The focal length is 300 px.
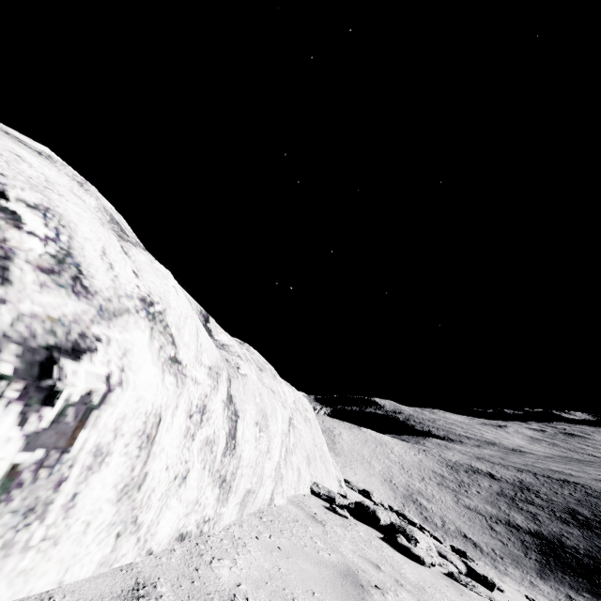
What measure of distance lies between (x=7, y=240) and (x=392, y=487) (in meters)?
69.7

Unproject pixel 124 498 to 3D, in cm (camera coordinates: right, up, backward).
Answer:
(-114, -128, -194)

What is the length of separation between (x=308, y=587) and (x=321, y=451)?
875cm

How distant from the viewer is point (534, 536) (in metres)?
50.6

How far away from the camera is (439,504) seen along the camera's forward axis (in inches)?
2215

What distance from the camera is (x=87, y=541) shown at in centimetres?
177

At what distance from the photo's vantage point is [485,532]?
4988 centimetres

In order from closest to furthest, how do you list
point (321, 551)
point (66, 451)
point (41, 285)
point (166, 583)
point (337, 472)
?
1. point (66, 451)
2. point (41, 285)
3. point (166, 583)
4. point (321, 551)
5. point (337, 472)

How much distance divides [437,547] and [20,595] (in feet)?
35.3

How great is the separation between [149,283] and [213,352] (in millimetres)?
1179

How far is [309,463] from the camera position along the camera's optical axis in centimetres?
909

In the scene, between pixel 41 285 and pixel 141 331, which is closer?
pixel 41 285

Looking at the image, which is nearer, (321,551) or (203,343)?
(203,343)

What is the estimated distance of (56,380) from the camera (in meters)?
1.50

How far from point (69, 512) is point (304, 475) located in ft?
25.6

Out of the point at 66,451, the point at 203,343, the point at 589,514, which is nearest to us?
the point at 66,451

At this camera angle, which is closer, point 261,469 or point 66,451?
point 66,451

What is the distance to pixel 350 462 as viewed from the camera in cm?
6166

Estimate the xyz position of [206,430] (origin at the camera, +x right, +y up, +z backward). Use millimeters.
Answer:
(-908, -1252, -2893)

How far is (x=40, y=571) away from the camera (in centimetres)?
155

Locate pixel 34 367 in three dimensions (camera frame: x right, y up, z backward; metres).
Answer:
(-1.29, -0.33, -1.46)

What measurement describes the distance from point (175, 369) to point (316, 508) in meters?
6.20

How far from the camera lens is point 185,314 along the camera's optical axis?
2.80 meters
